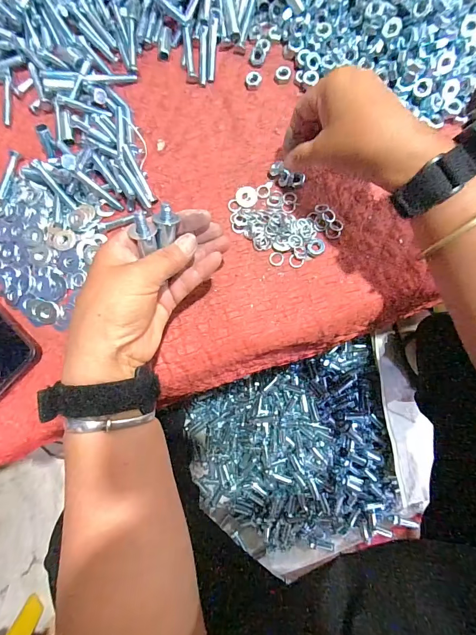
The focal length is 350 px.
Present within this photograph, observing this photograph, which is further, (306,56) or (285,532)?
(285,532)

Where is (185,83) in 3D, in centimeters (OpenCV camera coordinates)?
(-5.8, -25.7, 38.2)

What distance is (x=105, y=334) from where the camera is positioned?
225 millimetres

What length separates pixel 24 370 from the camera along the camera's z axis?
335 mm

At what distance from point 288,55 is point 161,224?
0.269 meters

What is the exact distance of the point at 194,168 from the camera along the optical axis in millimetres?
363

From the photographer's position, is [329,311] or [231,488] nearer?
[329,311]

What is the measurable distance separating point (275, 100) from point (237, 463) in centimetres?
63.0

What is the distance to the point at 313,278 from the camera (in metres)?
0.334

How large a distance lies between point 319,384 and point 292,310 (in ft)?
1.237

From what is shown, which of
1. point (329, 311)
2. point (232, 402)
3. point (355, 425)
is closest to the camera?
point (329, 311)

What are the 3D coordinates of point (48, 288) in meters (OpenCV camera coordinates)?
(-0.188, -0.028, 0.344)

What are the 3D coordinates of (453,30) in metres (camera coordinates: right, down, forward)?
(0.204, -0.271, 0.328)

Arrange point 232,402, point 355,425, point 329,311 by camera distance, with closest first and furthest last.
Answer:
point 329,311, point 355,425, point 232,402

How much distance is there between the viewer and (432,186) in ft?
0.726

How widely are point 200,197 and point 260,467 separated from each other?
54.1 centimetres

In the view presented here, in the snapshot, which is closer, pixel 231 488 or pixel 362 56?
pixel 362 56

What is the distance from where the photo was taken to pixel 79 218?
0.354 meters

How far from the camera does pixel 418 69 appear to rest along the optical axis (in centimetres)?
33.5

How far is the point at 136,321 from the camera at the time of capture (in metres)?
0.235

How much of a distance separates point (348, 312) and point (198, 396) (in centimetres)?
48.7

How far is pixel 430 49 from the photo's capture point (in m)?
0.332

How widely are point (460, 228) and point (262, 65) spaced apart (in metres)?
0.292
